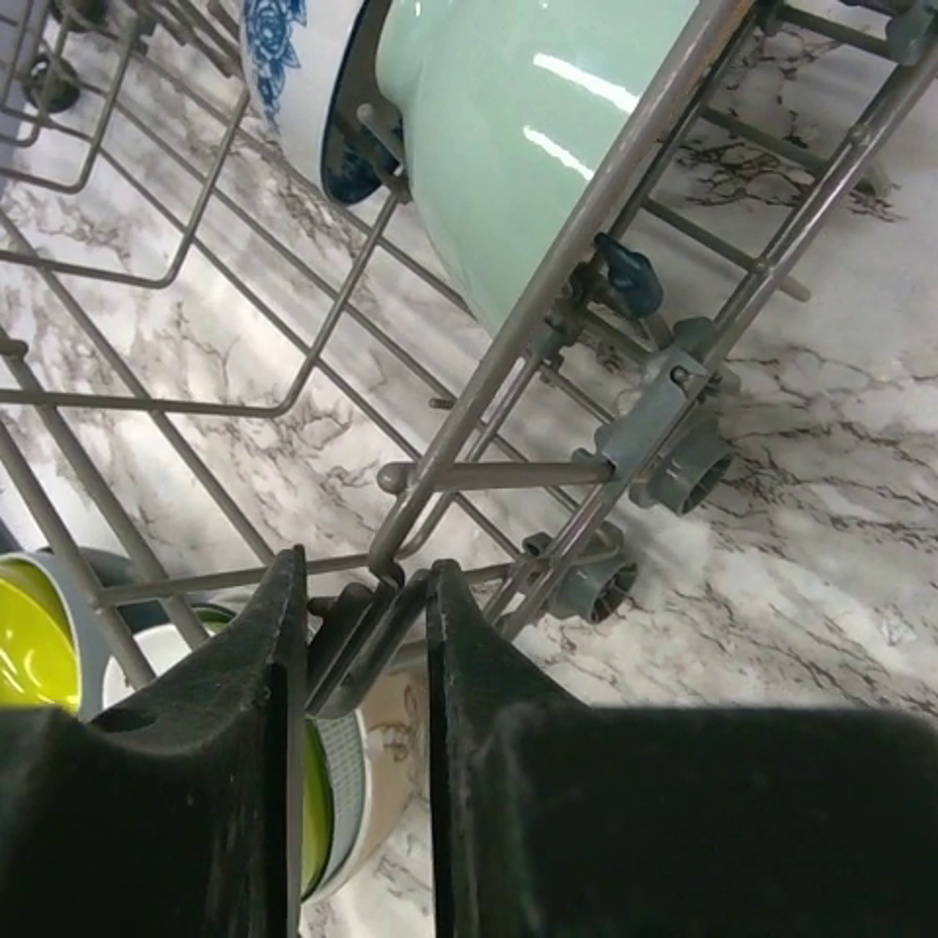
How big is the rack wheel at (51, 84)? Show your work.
Real size ≈ 3.3 cm
Edge pixels: (39, 108), (65, 60)
Apparent size = √((65 - 39)² + (108 - 60)²) = 55 px
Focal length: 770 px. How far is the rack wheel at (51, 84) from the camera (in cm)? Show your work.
Distance from the camera = focal length · real size / apparent size = 770 · 3.3 / 55 = 46.2 cm
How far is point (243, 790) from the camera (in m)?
0.076
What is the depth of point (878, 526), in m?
0.219
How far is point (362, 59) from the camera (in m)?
0.178
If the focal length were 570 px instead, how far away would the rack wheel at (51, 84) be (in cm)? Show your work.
Distance from the camera = focal length · real size / apparent size = 570 · 3.3 / 55 = 34.2 cm
